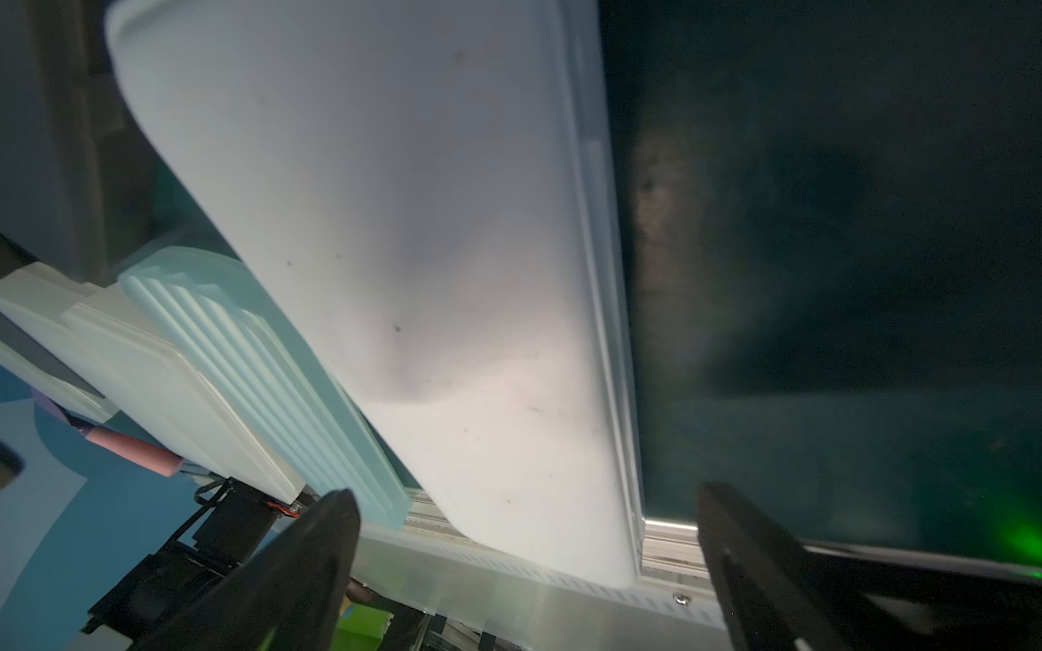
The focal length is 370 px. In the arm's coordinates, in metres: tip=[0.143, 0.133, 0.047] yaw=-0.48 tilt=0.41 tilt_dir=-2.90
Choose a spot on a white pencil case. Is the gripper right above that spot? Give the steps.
White pencil case: pixel (422, 254)
Where the gripper would land: (539, 459)
Gap right in the picture ≈ -0.026 m
Gap up in the picture ≈ 0.061 m
Picture right, in the arm's axes = (cos(yaw), sin(yaw)) = (cos(-0.48), sin(-0.48)) = (0.887, -0.462)
Picture up, in the arm's axes = (-sin(yaw), cos(yaw)) = (0.462, 0.887)
Move = gap right * picture right + gap up * picture up = -0.026 * (0.887, -0.462) + 0.061 * (0.462, 0.887) = (0.005, 0.066) m
Goal = tip + move = (0.143, 0.133) + (0.005, 0.066) = (0.148, 0.199) m
Distance to move = sqrt(0.005^2 + 0.066^2) = 0.066 m
Lined up (within 0.02 m)? 0.066 >= 0.02, so no
